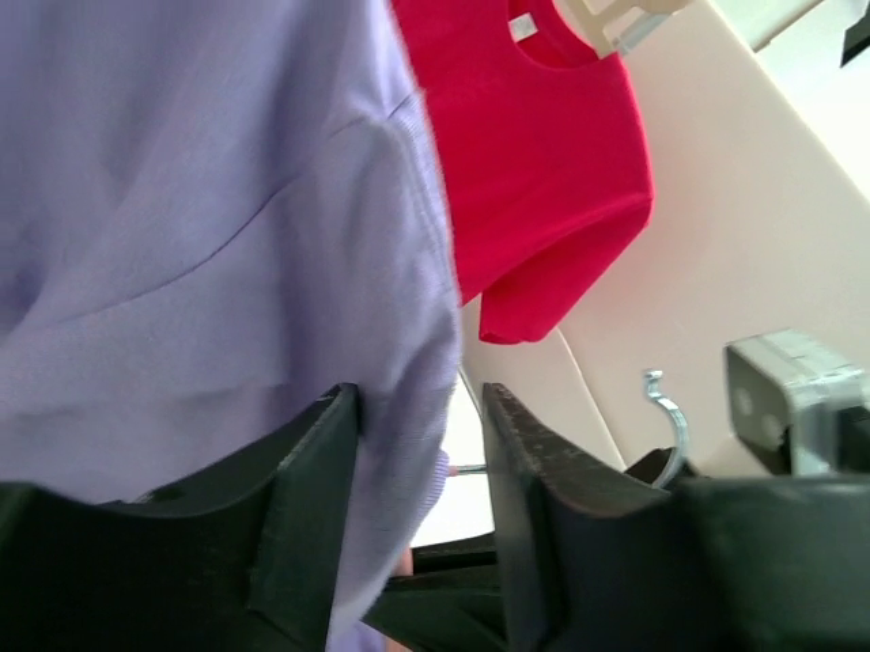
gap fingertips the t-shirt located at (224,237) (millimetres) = 68
